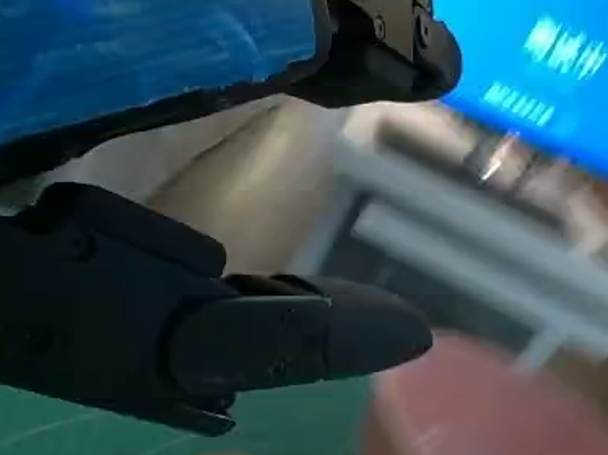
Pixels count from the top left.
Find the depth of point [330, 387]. The estimated depth of point [330, 387] from the camera is 494 mm.
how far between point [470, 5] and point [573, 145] From point [470, 5] to point [573, 145] it is 304 mm.
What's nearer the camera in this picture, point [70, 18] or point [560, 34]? Of point [70, 18] and point [560, 34], the one in front from the camera's view is point [70, 18].
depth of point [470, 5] The distance between the lens and point [470, 5] is 1022 mm.
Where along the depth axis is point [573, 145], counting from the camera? Looking through the camera, point [573, 145] is about 1098 mm away.
